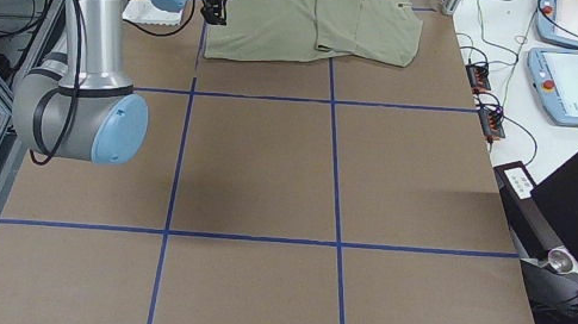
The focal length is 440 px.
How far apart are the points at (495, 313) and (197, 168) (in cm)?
73.1
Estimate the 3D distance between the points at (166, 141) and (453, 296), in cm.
76.0
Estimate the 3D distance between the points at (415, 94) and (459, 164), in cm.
23.6
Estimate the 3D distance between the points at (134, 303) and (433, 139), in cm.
83.5
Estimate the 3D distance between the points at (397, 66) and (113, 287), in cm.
96.2
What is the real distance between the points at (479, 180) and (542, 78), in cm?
52.5
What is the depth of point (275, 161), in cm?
112.7
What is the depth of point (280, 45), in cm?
135.3
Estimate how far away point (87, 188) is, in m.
1.08
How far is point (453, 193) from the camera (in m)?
1.08
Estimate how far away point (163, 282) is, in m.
0.96
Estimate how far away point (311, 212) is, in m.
1.05
